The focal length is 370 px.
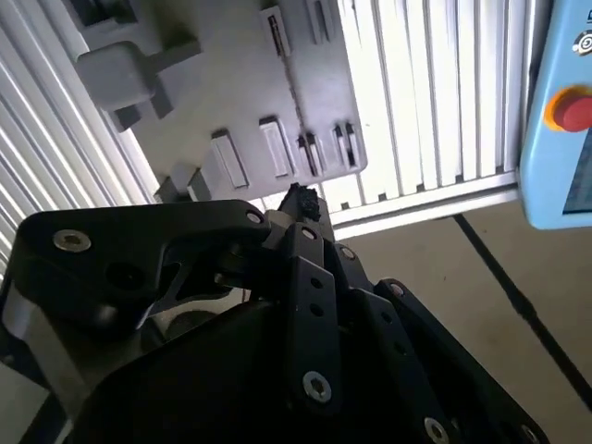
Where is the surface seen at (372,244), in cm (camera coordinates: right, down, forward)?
(29.3, 8.9, 138.8)

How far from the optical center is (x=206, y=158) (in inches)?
13.87

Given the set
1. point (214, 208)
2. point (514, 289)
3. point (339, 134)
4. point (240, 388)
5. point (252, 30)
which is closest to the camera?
point (240, 388)

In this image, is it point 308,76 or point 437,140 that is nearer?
point 308,76

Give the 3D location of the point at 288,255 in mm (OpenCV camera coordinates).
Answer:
(-2, 10, 103)

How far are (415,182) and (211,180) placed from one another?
20.8 cm

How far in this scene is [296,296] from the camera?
0.082m

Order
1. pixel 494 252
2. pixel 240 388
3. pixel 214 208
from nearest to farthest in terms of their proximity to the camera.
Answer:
pixel 240 388
pixel 214 208
pixel 494 252

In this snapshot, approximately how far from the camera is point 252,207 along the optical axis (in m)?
0.114

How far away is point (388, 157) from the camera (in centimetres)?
36.1

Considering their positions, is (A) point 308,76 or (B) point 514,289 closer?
(A) point 308,76

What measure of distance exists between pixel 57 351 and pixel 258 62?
291 mm

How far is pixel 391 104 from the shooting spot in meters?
0.334

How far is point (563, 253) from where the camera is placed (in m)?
1.363

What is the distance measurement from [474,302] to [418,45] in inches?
58.70

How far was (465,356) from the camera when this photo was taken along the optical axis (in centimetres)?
9.4

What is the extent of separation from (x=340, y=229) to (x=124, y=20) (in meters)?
0.274

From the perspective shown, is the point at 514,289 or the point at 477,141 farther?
the point at 514,289

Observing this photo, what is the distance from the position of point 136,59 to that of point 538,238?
1508 millimetres

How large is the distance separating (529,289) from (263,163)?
1505mm

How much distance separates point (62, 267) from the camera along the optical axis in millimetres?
64

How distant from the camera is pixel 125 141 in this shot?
0.351m

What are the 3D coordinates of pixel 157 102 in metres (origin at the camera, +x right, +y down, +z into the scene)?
(-0.114, -0.099, 0.301)
